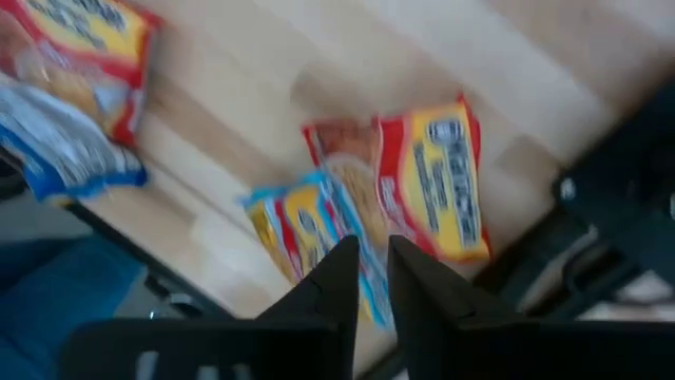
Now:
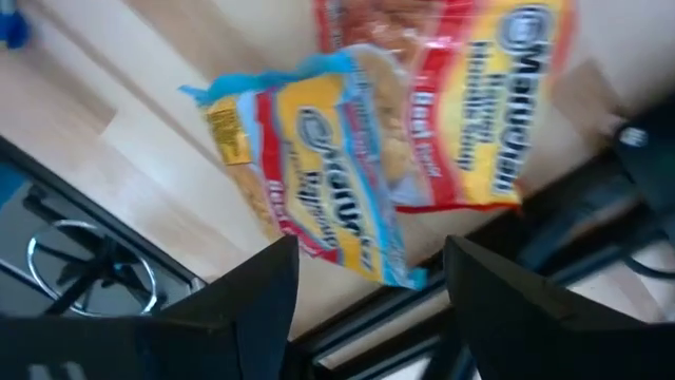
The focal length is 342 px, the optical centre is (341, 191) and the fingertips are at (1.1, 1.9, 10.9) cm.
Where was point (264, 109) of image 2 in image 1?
[279, 209]
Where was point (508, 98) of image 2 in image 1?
[450, 176]
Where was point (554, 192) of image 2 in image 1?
[526, 242]
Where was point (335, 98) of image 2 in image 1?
[315, 199]
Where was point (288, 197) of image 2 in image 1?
[303, 266]
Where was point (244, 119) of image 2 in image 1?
[270, 217]
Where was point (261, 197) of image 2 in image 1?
[289, 268]
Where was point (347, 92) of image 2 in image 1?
[321, 194]
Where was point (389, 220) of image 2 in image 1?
[373, 279]
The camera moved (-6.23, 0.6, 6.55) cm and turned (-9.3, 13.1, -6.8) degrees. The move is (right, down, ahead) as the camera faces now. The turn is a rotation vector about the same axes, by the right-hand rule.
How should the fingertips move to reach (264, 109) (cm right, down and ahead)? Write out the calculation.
Match in image 1: (279, 209)
Lens distortion: small
Corrected for the turn = (279, 209) rotated by (9.3, -13.1, 6.8) degrees = (194, 139)
Shift in x = 194 - 264 = -70 px
Pixels from centre = 194 - 341 = -147 px
Depth = (focal length × move right - pixels from centre × move ahead) / shift = (342 × (-6.23) - (-147) × 6.55) / (-70) = (-2130.66 - (-962.85)) / (-70) = -1167.81 / (-70) = 16.7 cm
Right of the camera = (x - centre x) × depth / focal length = (264 - 341) × 16.7 / 342 = -3.8 cm
Down from the camera = (y - centre y) × depth / focal length = (109 - 191) × 16.7 / 342 = -4.0 cm
Offset = (right, down, depth) - fingertips = (-3.8, -4.0, 16.7) - (1.1, 1.9, 10.9) = (-4.9, -5.9, 5.8) cm
If I closed now, would that point be between the fingertips? no
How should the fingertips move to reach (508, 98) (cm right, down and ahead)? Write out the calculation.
Match in image 1: (450, 176)
Lens distortion: small
Corrected for the turn = (450, 176) rotated by (9.3, -13.1, 6.8) degrees = (374, 130)
Shift in x = 374 - 508 = -134 px
Pixels from centre = 374 - 341 = 33 px
Depth = (focal length × move right - pixels from centre × move ahead) / shift = (342 × (-6.23) - 33 × 6.55) / (-134) = (-2130.66 - 216.15) / (-134) = -2346.81 / (-134) = 17.5 cm
Right of the camera ≈ 8.7 cm
Down from the camera ≈ -4.8 cm
Offset = (right, down, depth) - fingertips = (8.7, -4.8, 17.5) - (1.1, 1.9, 10.9) = (7.6, -6.7, 6.6) cm
If I closed now, would that point be between the fingertips? no
